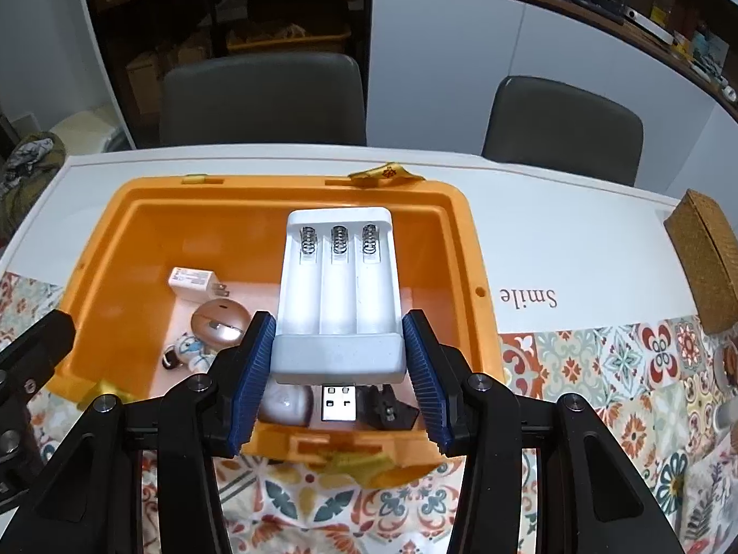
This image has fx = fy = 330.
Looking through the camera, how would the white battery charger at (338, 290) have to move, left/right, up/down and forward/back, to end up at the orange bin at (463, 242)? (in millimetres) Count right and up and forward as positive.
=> (+85, +16, +86)
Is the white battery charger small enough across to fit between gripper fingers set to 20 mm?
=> No
